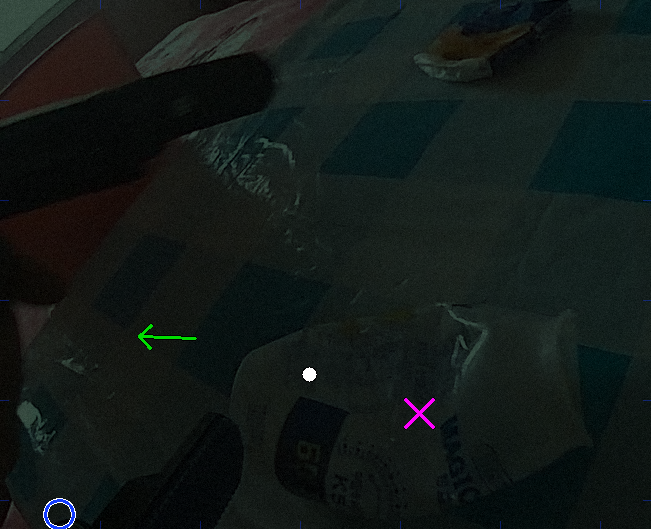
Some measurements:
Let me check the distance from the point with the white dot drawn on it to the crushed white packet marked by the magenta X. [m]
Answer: 0.033
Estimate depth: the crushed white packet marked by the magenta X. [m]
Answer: 0.126
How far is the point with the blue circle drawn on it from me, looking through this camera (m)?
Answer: 0.212
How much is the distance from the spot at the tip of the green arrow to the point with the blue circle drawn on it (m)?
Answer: 0.096
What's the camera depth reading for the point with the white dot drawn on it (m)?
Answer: 0.145
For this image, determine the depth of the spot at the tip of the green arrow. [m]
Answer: 0.260
